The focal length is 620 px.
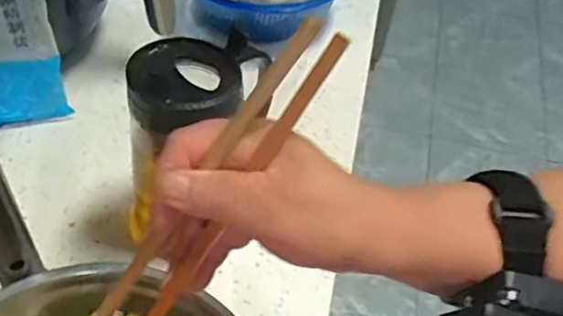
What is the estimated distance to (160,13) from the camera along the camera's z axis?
555 mm

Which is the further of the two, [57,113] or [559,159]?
[559,159]

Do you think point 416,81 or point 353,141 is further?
point 416,81

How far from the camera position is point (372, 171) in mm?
1590

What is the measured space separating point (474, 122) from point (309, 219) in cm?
153.8

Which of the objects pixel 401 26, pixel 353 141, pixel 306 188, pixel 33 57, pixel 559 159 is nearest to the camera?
pixel 306 188

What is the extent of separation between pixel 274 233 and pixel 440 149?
144.9 cm

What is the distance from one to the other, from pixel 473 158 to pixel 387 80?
0.307 meters

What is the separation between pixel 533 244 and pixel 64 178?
39.2 centimetres

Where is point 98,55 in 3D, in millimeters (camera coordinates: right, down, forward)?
(-187, -104, 624)

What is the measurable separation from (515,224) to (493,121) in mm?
1507

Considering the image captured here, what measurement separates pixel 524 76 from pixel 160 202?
5.732 feet

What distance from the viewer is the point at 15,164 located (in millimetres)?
527

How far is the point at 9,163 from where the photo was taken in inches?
20.76

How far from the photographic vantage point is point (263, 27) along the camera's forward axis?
0.657 m

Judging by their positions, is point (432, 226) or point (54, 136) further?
point (54, 136)

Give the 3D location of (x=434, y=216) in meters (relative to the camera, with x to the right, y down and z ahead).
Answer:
(0.070, 0.028, 0.292)

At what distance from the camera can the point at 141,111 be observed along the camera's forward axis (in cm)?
37.4

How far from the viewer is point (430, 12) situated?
6.652 ft

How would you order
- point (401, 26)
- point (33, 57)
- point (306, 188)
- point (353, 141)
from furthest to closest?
1. point (401, 26)
2. point (353, 141)
3. point (33, 57)
4. point (306, 188)

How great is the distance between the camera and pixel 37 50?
0.514 m

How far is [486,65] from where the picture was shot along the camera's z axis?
1840 mm

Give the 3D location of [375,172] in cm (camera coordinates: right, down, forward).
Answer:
(23.3, 3.9, 159.2)
